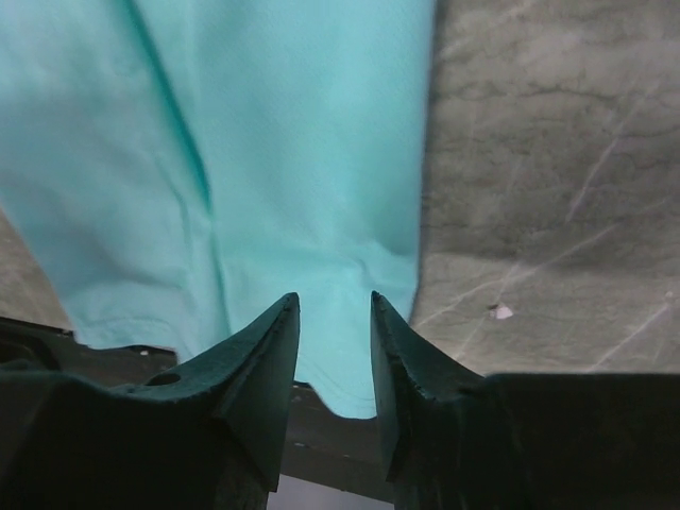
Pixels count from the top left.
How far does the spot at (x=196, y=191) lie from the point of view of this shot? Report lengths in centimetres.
17.9 cm
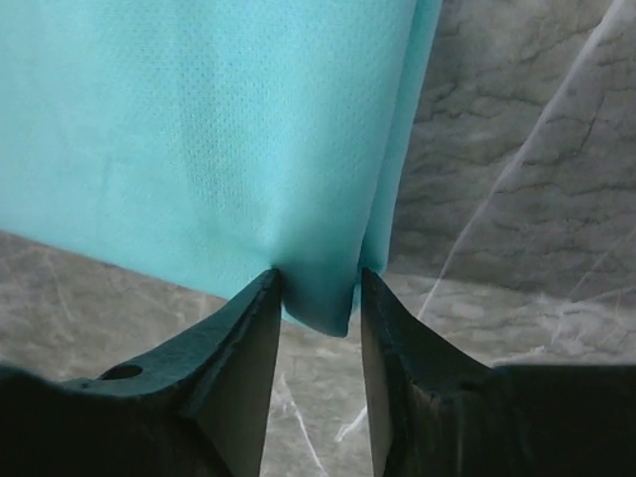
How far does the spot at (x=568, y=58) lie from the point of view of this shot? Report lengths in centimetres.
10.0 cm
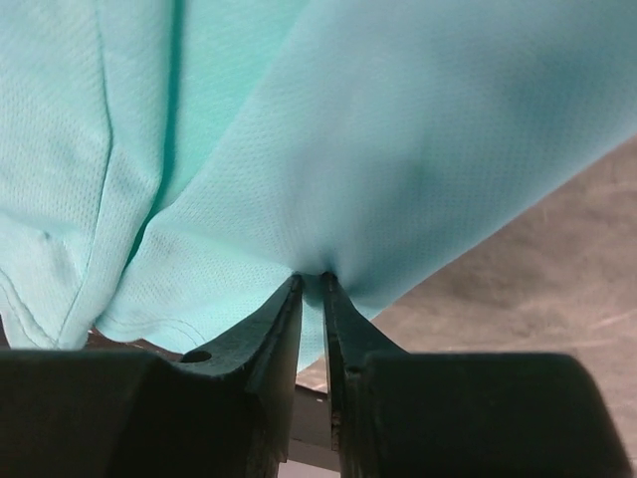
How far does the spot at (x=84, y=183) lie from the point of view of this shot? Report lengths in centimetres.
13.3 cm
